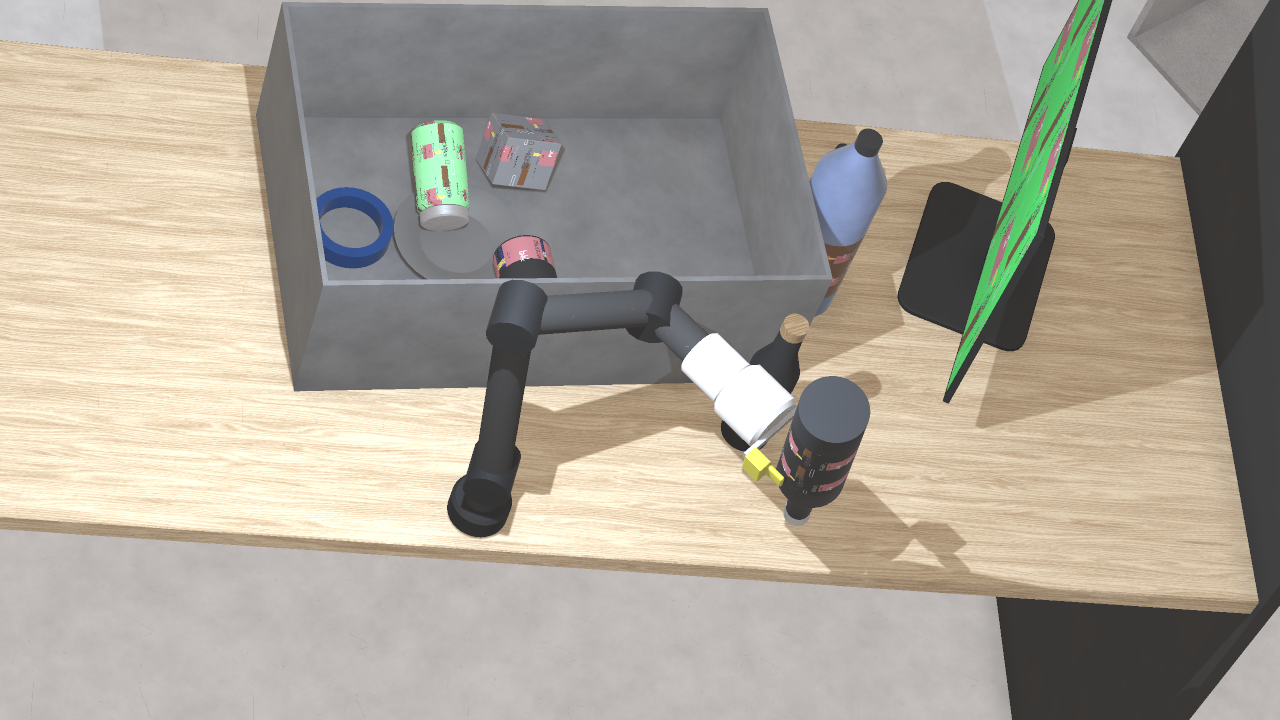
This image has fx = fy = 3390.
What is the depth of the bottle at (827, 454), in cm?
358.4
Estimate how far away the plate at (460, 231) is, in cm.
416.4
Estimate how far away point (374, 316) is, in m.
3.83
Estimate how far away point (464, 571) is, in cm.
483.4
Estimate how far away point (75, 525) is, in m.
3.78
